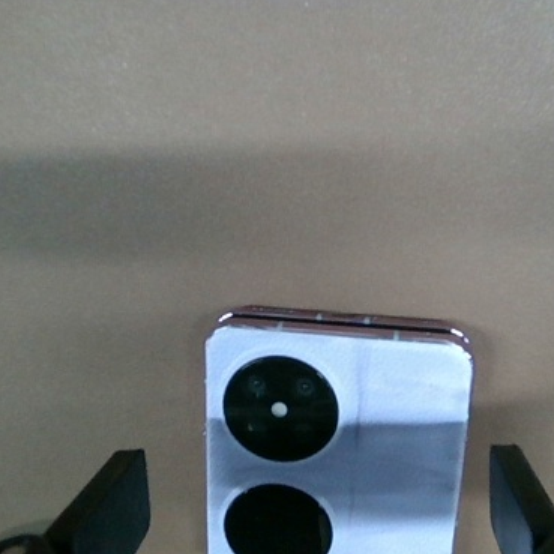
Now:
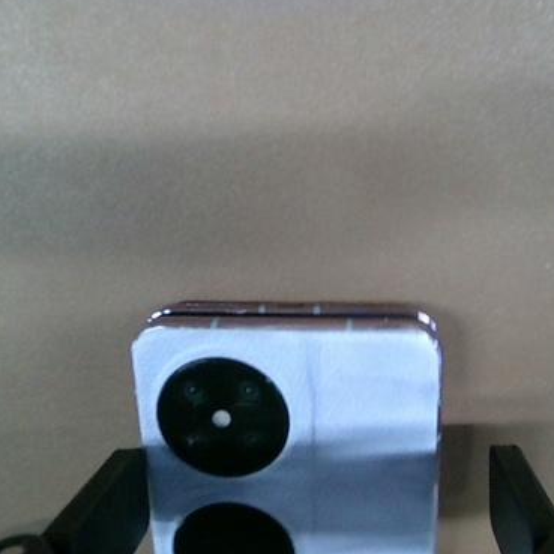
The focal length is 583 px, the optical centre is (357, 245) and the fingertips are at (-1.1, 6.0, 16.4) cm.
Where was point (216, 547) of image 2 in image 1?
[263, 523]
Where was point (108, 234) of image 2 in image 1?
[186, 244]
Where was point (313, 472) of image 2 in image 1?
[354, 461]
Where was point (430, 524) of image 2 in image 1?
[452, 514]
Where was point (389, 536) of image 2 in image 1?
[417, 523]
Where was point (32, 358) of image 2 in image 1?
[110, 348]
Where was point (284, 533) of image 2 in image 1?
[324, 514]
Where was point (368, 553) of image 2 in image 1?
[397, 537]
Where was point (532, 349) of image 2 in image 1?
[550, 364]
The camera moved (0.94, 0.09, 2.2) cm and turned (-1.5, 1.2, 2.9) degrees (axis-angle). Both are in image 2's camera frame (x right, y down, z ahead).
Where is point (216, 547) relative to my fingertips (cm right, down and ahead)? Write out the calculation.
In image 1: (263, 523)
Lens distortion: small
Corrected for the turn = (263, 523) rotated by (1.5, -1.2, -2.9) degrees = (265, 510)
Disparity in x = 265 - 216 = 49 px
Pixels from centre = 265 - 357 = -92 px
Depth = (focal length · move right - pixels from centre · move ahead) / disparity = (583 · 0.94 - (-92) · 2.2) / 49 = (548.02 - (-202.4)) / 49 = 750.42 / 49 = 15.3 cm
Right of the camera = (x - centre x) · depth / focal length = (216 - 357) · 15.3 / 583 = -3.7 cm
Down from the camera = (y - centre y) · depth / focal length = (547 - 245) · 15.3 / 583 = 7.9 cm
Offset = (right, down, depth) - fingertips = (-3.7, 7.9, 15.3) - (-1.1, 6.0, 16.4) = (-2.6, 1.9, -1.1) cm
Between the fingers? no
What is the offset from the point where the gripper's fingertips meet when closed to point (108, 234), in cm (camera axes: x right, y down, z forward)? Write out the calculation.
In image 1: (186, 244)
Lens distortion: small
Corrected for the turn = (186, 244) rotated by (1.5, -1.2, -2.9) degrees = (172, 238)
Disparity in x = 172 - 108 = 64 px
Pixels from centre = 172 - 357 = -185 px
Depth = (focal length · move right - pixels from centre · move ahead) / disparity = (583 · 0.94 - (-185) · 2.2) / 64 = (548.02 - (-407)) / 64 = 955.02 / 64 = 14.9 cm
Right of the camera = (x - centre x) · depth / focal length = (108 - 357) · 14.9 / 583 = -6.4 cm
Down from the camera = (y - centre y) · depth / focal length = (234 - 245) · 14.9 / 583 = -0.3 cm
Offset = (right, down, depth) - fingertips = (-6.4, -0.3, 14.9) - (-1.1, 6.0, 16.4) = (-5.3, -6.3, -1.5) cm
Between the fingers? no
